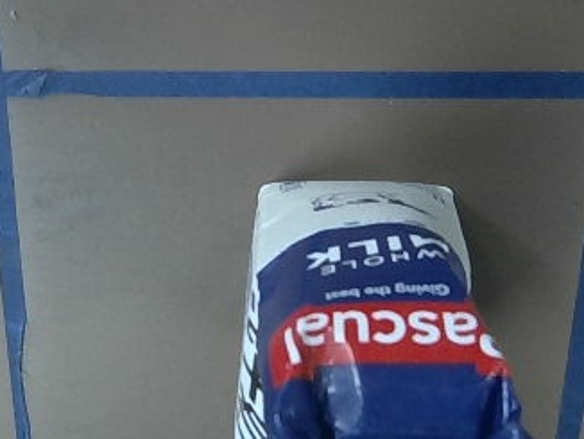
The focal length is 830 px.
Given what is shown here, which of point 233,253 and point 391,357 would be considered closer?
point 391,357

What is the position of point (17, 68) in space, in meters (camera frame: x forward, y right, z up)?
(0.320, -0.106, 0.058)

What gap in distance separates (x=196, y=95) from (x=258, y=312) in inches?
5.15

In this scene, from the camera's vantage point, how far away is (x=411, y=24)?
0.311 meters

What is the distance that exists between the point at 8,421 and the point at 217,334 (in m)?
0.107

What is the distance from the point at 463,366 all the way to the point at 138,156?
0.197 meters

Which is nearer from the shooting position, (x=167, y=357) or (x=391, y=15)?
(x=391, y=15)

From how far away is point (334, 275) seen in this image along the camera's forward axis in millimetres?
191

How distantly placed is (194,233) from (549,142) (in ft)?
0.464

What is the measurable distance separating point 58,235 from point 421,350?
0.697 feet

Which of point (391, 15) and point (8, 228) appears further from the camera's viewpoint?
point (8, 228)

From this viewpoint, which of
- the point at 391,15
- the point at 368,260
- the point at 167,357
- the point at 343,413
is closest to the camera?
the point at 343,413

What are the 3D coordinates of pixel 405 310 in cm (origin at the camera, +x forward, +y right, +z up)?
(17.4, 2.4, -1.9)

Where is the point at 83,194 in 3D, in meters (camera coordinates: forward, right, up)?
(0.334, -0.084, 0.010)

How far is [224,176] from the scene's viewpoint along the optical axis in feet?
1.082

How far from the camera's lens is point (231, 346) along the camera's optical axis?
0.351m

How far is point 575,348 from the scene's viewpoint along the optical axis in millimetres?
345

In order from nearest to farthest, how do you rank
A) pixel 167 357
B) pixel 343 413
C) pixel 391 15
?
1. pixel 343 413
2. pixel 391 15
3. pixel 167 357

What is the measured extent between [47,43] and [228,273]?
0.114 meters

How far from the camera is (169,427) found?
36.4cm

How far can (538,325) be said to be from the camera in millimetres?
343

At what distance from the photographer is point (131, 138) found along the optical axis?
12.87 inches

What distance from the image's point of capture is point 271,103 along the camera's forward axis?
321mm
